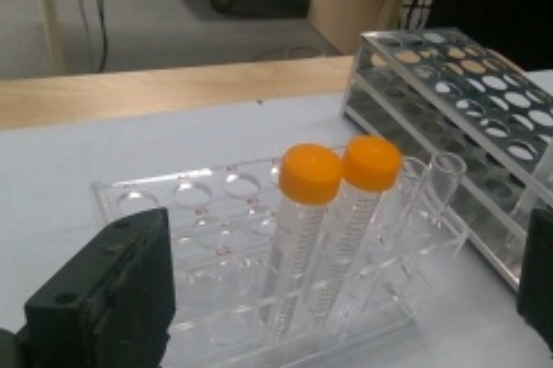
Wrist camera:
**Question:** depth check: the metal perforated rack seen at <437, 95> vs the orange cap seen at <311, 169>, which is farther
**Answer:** the metal perforated rack

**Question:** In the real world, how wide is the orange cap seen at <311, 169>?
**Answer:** 19 millimeters

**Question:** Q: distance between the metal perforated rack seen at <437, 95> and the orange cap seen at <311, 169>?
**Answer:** 198 millimeters

